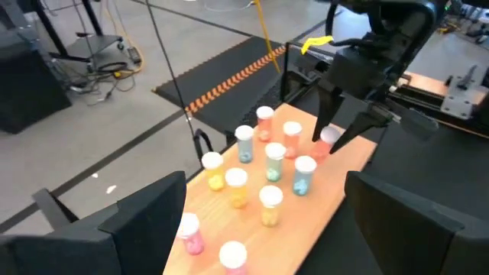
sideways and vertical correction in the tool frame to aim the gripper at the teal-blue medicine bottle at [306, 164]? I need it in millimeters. Go 69 millimeters to the right and 87 millimeters down.
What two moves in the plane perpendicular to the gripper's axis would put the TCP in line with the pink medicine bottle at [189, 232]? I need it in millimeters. The alignment correction needed for the pink medicine bottle at [189, 232] in the gripper's frame is 72 millimeters to the left and 129 millimeters down.
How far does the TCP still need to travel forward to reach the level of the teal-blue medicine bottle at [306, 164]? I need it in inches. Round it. 8 inches more.
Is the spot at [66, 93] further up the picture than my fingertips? Yes.
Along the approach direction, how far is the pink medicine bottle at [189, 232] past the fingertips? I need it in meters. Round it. That'd be 0.12 meters.
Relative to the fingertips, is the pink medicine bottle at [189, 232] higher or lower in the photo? The pink medicine bottle at [189, 232] is lower in the photo.
